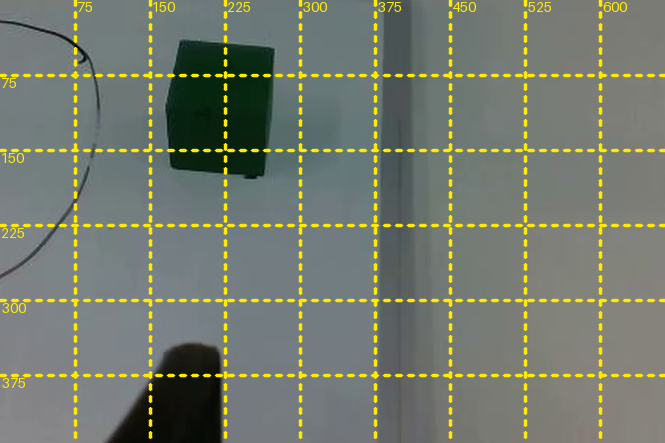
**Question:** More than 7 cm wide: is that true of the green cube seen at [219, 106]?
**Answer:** no

